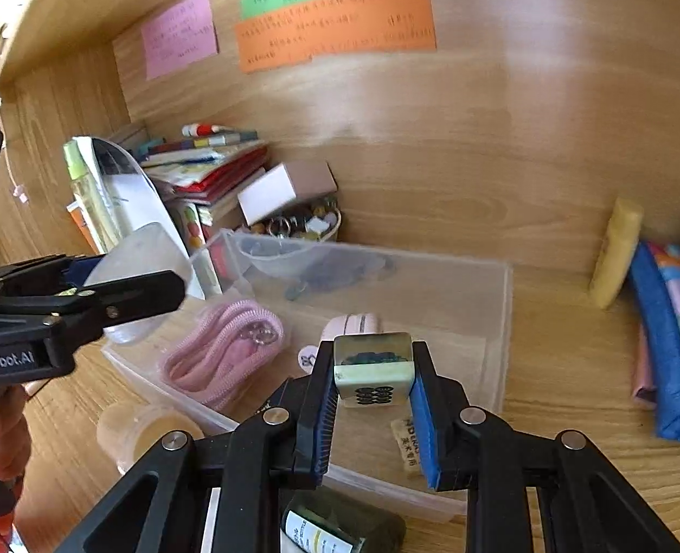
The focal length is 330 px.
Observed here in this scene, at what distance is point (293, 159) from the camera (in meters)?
0.353

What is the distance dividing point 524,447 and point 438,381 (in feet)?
0.108

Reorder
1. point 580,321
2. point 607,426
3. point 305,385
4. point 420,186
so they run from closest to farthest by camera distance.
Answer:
point 305,385, point 607,426, point 580,321, point 420,186

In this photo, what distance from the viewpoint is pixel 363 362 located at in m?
0.101

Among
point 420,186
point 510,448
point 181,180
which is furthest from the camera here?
point 420,186

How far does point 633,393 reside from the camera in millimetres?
164

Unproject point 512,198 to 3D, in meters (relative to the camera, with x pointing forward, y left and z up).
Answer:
(0.273, -0.158, 0.072)

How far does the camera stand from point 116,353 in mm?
201

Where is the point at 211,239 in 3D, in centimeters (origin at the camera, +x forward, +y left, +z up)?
(29.6, 12.0, 3.4)

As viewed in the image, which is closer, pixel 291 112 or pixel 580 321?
pixel 580 321

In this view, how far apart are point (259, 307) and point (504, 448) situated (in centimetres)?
24.1

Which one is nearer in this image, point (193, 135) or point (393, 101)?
point (393, 101)

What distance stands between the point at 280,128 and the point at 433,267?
0.229 meters

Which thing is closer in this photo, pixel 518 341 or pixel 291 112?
pixel 518 341

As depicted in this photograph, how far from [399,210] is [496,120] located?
0.135 metres

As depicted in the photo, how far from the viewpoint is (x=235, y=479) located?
56 millimetres

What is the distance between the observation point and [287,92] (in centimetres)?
30.5

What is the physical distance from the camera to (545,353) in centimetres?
22.4

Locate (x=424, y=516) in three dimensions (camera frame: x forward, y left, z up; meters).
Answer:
(0.150, -0.044, -0.137)

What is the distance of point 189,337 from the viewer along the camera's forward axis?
0.253 metres

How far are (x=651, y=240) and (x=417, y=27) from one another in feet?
0.960

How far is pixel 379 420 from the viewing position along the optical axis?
21.4 centimetres

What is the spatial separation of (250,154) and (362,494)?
12.49 inches
